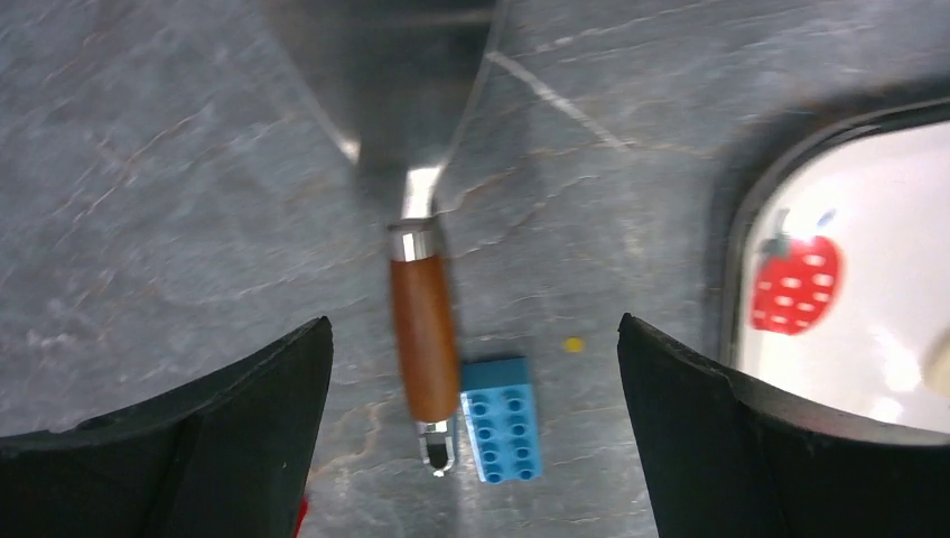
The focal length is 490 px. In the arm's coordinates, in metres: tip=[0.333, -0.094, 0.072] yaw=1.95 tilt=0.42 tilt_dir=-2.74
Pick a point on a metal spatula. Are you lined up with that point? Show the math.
Metal spatula: at (387, 55)
Where the gripper would land: (478, 250)
Gap right in the image ~ -0.031 m
Gap up in the image ~ 0.075 m
Image right, in the arm's axes = (cos(yaw), sin(yaw)) = (cos(1.95), sin(1.95)) = (-0.370, 0.929)
Image up, in the arm's axes = (-sin(yaw), cos(yaw)) = (-0.929, -0.370)
Move = gap right * image right + gap up * image up = -0.031 * (-0.370, 0.929) + 0.075 * (-0.929, -0.370) = (-0.058, -0.057) m
Target = tip + move = (0.333, -0.094) + (-0.058, -0.057) = (0.275, -0.151) m
Distance to move = sqrt((-0.058)**2 + (-0.057)**2) = 0.081 m
Lined up (within 0.02 m)? 0.081 >= 0.02, so no
